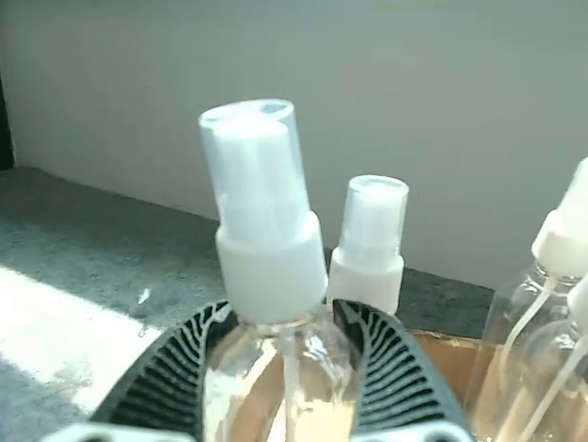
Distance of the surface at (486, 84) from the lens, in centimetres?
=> It's about 30.8 cm away.
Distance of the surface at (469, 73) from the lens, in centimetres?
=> It's about 31.1 cm away.
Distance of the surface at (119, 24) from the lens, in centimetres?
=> It's about 43.9 cm away.
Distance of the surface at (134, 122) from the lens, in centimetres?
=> It's about 47.9 cm away.
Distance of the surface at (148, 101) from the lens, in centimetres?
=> It's about 46.1 cm away.
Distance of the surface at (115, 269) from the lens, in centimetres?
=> It's about 36.5 cm away.
